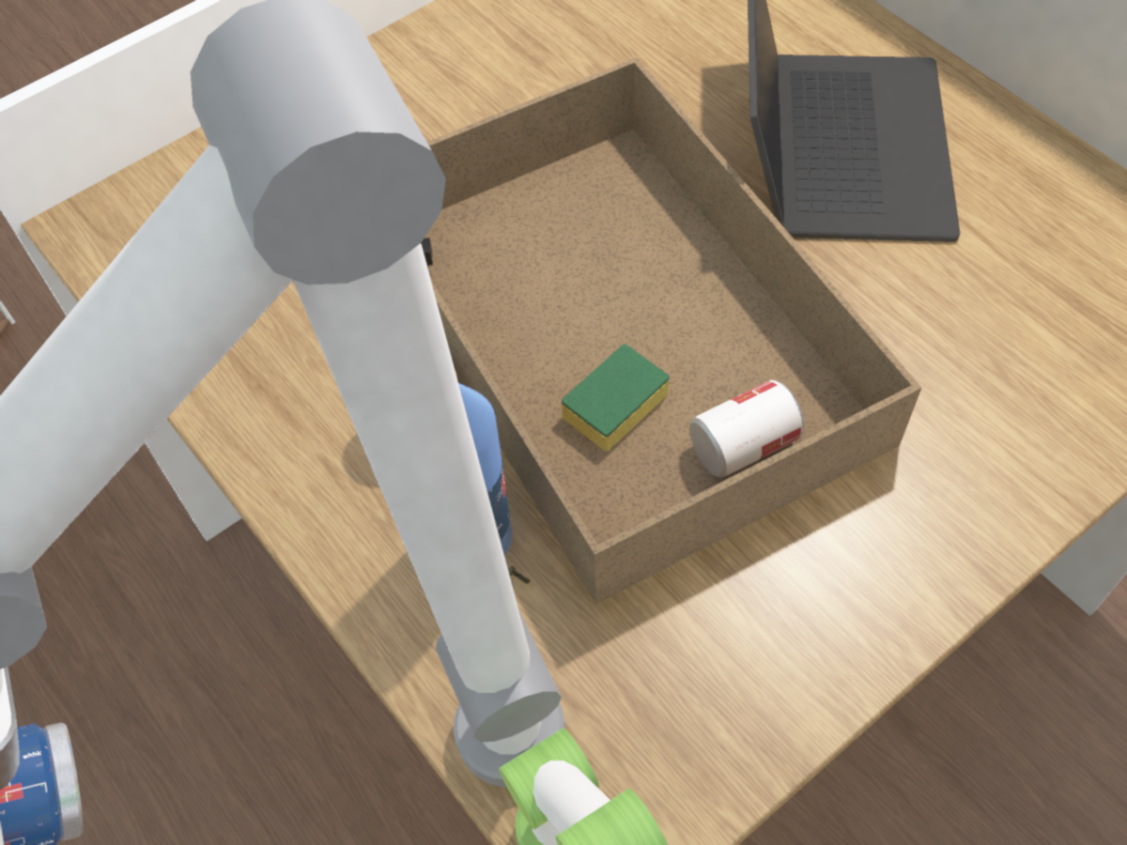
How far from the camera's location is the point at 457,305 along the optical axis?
152.8 centimetres

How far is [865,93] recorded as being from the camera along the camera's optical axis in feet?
5.550

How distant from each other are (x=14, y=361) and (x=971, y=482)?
210.5 cm

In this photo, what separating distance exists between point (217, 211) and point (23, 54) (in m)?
3.096

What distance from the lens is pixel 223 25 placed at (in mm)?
513

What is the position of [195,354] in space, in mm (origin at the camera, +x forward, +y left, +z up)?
(546, 165, 30)

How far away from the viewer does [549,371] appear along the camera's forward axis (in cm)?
147.0

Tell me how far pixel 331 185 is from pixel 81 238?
4.135 ft

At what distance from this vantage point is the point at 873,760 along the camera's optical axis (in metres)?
2.130

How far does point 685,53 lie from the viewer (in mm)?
1766

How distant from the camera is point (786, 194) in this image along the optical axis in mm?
1597

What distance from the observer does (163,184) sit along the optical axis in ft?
5.451

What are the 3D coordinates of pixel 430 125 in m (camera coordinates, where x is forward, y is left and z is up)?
(1.705, 0.186, 0.416)

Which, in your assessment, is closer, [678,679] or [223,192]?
[223,192]

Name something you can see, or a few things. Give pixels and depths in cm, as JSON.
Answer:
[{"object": "jar", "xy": [42, 790], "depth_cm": 83.3}, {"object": "laptop", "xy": [850, 142], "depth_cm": 164.4}]

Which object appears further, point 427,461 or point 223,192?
point 427,461

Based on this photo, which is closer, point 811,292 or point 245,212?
point 245,212

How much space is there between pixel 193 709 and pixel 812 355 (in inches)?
53.93
